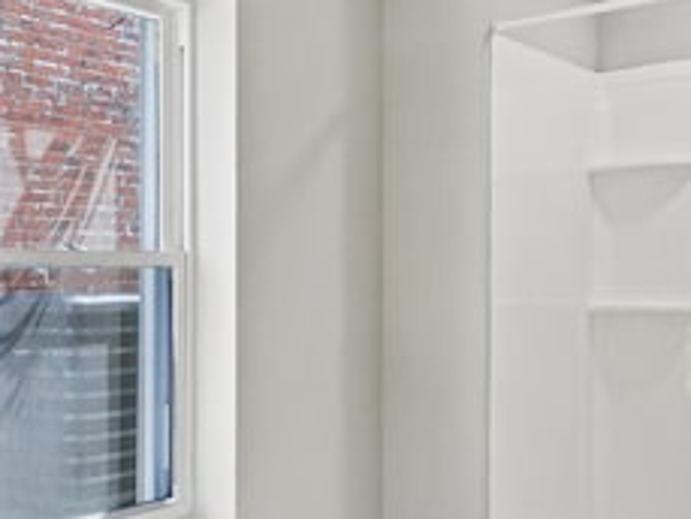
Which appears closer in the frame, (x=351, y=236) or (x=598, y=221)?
(x=351, y=236)

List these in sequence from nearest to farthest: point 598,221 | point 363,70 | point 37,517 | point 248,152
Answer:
point 37,517
point 248,152
point 363,70
point 598,221

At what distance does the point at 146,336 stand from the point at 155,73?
2.33 feet

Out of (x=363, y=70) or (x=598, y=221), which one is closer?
(x=363, y=70)

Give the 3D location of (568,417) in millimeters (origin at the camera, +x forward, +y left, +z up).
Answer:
(3543, -711, -534)

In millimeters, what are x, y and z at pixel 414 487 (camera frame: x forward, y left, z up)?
(3162, -194, -709)

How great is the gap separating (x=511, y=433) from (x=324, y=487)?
62 cm

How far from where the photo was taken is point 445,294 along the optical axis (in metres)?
3.12

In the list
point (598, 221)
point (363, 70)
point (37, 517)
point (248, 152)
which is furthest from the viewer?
point (598, 221)

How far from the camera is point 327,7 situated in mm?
2980

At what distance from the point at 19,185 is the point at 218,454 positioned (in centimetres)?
93

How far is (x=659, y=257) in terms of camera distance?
3.62m

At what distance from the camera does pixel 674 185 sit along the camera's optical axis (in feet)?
11.8

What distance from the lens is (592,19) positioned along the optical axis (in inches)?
152

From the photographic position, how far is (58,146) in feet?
7.53

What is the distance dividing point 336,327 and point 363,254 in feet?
0.88

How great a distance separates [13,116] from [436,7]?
148 cm

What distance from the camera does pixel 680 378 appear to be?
359 cm

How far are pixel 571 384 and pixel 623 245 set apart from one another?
20.4 inches

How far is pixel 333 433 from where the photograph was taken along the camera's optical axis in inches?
118

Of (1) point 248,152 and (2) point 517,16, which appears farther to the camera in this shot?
(2) point 517,16

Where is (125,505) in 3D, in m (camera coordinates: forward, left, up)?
(2.48, 0.57, -0.64)

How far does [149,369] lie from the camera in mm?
2590
